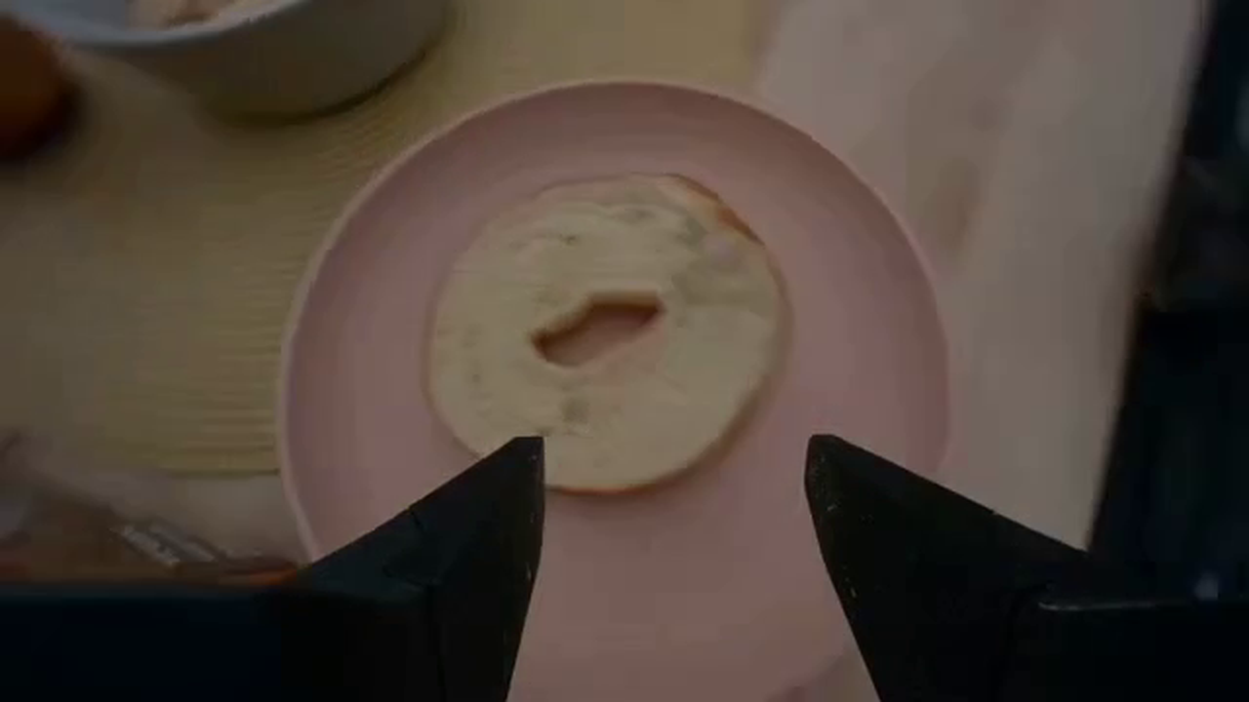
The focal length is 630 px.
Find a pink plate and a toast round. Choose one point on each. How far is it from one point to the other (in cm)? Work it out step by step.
Pink plate: at (391, 273), depth ≈ 21.1 cm
Toast round: at (609, 334), depth ≈ 19.8 cm
Offset across the image ≈ 7.6 cm
Depth offset = 21.1 − 19.8 = 1.3 cm
Distance = √(offset across the image² + depth offset²) = √(7.6² + 1.3²) = 7.7 cm
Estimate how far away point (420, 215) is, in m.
0.216
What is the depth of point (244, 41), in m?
0.194
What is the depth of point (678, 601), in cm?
18.9
